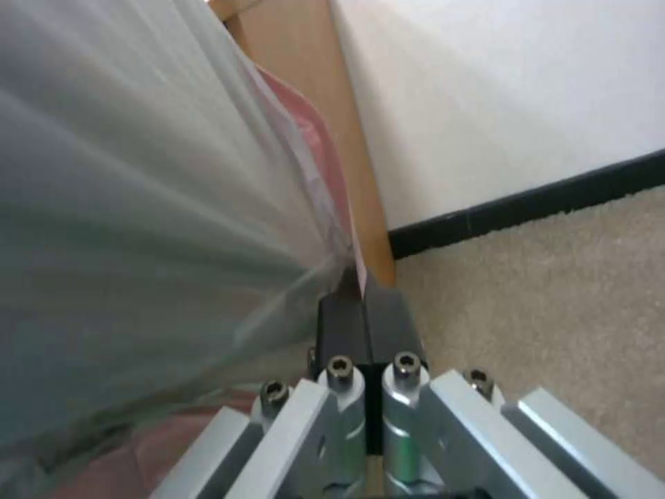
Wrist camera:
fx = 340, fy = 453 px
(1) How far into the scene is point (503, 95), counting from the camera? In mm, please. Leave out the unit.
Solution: 537
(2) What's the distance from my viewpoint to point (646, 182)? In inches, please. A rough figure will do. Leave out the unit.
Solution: 22
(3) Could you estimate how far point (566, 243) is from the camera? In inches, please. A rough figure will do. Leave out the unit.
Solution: 22
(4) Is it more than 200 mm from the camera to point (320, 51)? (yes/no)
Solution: yes
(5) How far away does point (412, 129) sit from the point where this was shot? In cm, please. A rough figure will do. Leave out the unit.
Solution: 59
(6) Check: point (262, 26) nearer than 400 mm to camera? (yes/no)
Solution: yes
